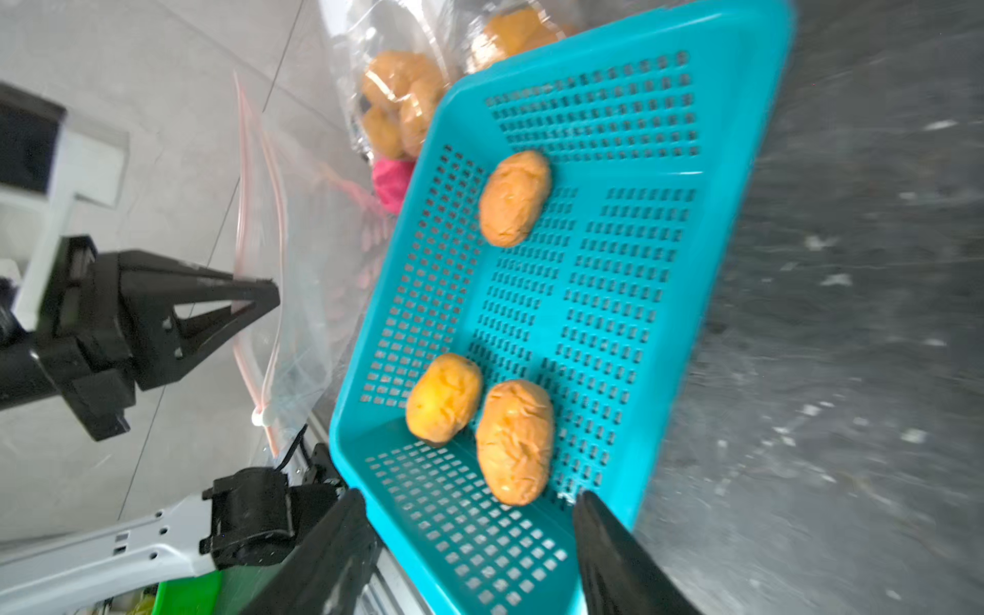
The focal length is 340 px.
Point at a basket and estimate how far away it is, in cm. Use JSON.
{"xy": [640, 103], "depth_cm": 23.9}
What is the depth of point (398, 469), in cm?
31.0
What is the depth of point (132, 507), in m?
0.57
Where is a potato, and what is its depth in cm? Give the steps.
Position in the image: (514, 434)
Endpoints: (476, 438), (552, 446)
Span in the image = sqrt((552 - 476)^2 + (446 - 438)^2) = 76 px
Physical span: about 6.0 cm
Depth = focal length * physical span / span in the image = 340 * 6.0 / 76 = 26.8 cm
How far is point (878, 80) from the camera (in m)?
0.21
